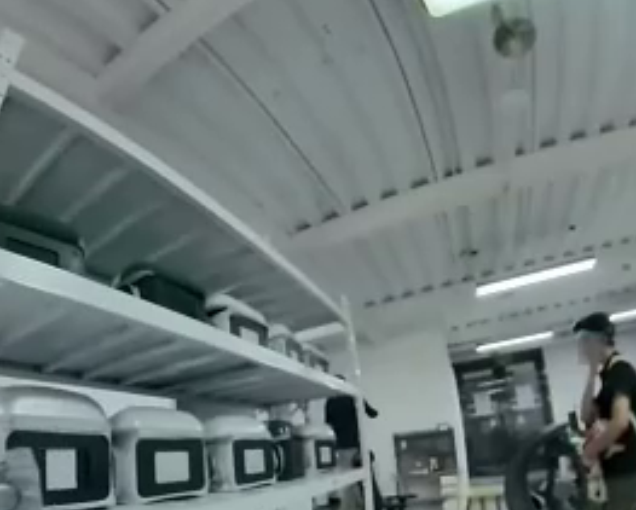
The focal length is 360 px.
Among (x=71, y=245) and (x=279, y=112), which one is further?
(x=279, y=112)

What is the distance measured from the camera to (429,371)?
16.206ft

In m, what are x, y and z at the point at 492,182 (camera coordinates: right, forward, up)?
(1.237, 2.805, 0.548)

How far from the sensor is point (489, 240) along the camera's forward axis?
3.763 metres

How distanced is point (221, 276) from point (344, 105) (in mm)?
1310

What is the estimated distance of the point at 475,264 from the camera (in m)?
4.176

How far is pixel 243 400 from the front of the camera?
1.787 meters

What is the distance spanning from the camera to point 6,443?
0.396 m

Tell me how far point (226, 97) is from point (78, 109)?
1375mm

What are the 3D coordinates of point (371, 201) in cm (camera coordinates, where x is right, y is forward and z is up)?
(40.8, 305.6, 40.9)

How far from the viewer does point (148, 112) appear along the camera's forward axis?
1900 mm

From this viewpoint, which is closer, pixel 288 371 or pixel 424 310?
pixel 288 371

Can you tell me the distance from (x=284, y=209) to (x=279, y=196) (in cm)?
15.2

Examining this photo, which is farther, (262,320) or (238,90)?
(238,90)

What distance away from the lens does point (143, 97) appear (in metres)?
1.823

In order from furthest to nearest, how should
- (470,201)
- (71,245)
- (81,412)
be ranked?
(470,201)
(71,245)
(81,412)

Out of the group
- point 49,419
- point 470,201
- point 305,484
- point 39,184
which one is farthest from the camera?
point 470,201

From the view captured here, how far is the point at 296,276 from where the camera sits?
1.561m

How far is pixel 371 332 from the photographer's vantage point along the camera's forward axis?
16.573 ft

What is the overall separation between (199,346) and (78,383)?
0.590 metres

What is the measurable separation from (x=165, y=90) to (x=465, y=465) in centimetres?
518.4

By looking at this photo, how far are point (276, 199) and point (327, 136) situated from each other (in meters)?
0.642

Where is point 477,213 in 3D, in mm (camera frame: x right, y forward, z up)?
(1352, 3356, 385)
